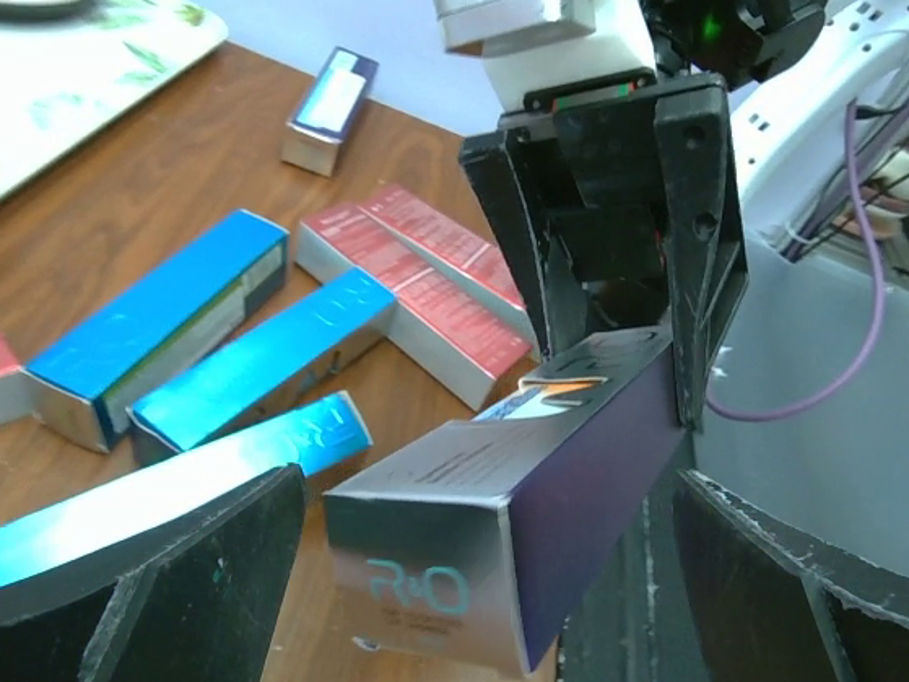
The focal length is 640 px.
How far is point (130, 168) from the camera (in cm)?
50.5
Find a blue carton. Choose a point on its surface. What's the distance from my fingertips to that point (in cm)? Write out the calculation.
Where the fingertips would meet: at (486, 481), depth: about 14.8 cm
Blue carton: at (194, 298), depth: about 38.7 cm
Forward = object depth - fingertip depth = 38.7 - 14.8 = 23.9 cm
Right of the fingertips: about -19.3 cm
Down from the fingertips: about -7.2 cm
Distance = sqrt(forward^2 + right^2 + down^2) = sqrt(23.9^2 + (-19.3)^2 + (-7.2)^2) = 31.6 cm
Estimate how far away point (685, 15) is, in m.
0.290
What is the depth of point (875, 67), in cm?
45.2
